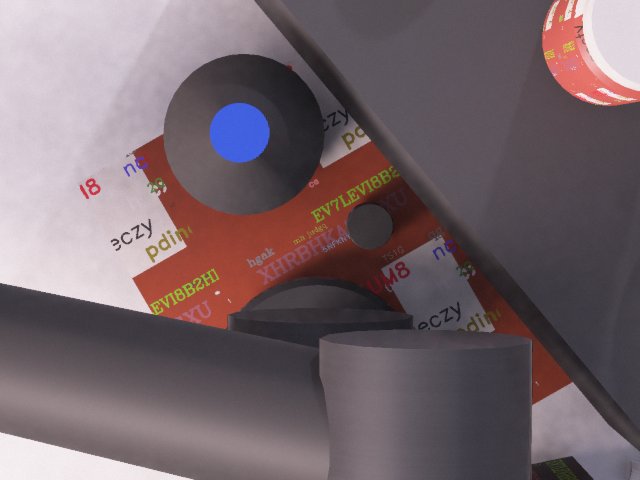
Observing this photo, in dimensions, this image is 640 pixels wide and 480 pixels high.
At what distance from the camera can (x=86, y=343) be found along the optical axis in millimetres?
1021

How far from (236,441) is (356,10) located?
8.94 inches

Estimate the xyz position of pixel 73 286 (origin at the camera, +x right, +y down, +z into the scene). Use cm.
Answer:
(-16.5, 3.1, 128.8)

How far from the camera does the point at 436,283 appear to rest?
1.29m

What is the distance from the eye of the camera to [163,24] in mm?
1282

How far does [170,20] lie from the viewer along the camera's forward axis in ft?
4.21

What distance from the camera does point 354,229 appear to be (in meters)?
1.26

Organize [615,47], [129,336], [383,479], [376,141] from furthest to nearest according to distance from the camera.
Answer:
[376,141], [129,336], [383,479], [615,47]

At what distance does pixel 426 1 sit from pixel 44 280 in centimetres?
41.6

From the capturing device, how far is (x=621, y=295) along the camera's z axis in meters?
0.99

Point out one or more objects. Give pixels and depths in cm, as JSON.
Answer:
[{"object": "cylinder", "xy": [369, 225], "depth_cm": 125.6}]

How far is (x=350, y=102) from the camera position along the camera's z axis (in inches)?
44.83

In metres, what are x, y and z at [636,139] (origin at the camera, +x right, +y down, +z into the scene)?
(0.162, -0.051, 0.985)

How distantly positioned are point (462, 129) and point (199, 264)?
1.142 ft

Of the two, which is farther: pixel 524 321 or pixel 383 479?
pixel 524 321

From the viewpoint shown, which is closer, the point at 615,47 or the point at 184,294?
the point at 615,47

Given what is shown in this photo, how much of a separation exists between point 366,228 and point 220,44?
0.16 metres

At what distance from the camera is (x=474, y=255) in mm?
1189
